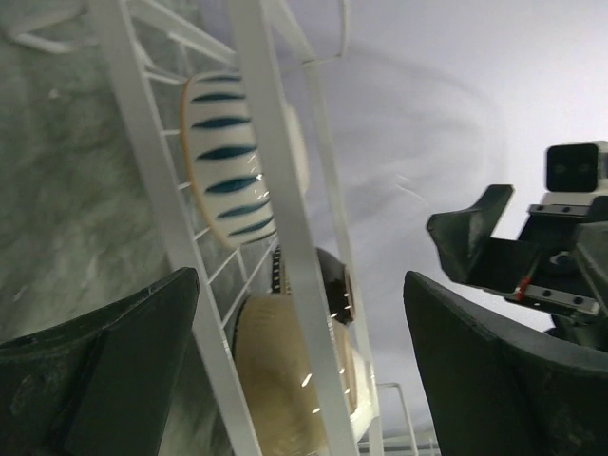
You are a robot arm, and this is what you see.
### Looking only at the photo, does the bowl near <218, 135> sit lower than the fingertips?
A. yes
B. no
B. no

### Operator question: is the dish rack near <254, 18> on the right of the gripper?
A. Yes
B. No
B. No

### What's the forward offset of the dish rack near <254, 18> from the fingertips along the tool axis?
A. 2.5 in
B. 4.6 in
A. 2.5 in

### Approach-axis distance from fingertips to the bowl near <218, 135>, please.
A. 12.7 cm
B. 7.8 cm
B. 7.8 cm

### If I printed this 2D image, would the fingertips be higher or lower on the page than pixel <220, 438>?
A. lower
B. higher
B. higher

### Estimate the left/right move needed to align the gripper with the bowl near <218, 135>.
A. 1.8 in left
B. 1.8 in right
A. 1.8 in left

